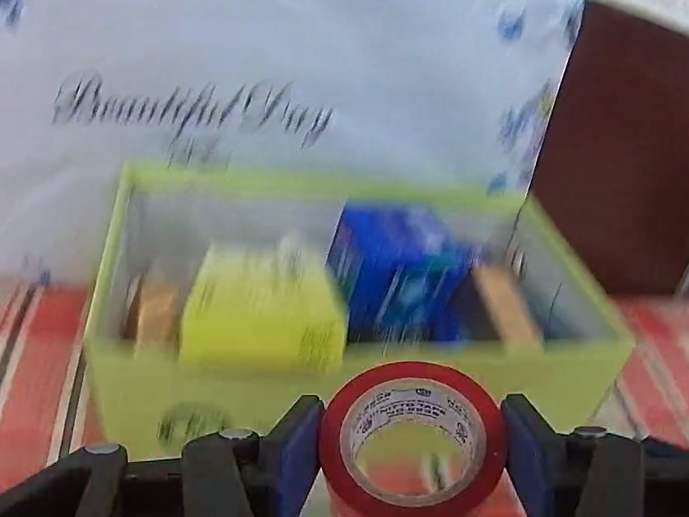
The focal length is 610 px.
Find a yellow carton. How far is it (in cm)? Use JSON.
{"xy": [258, 320], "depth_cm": 23.4}
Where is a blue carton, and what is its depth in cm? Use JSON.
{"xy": [398, 271], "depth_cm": 32.2}
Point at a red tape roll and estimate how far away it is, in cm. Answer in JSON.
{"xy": [414, 456], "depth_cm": 32.9}
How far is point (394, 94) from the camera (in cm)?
37.5
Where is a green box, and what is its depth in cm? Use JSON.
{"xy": [271, 387], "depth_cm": 26.7}
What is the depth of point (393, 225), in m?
0.336
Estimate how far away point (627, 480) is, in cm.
8.4
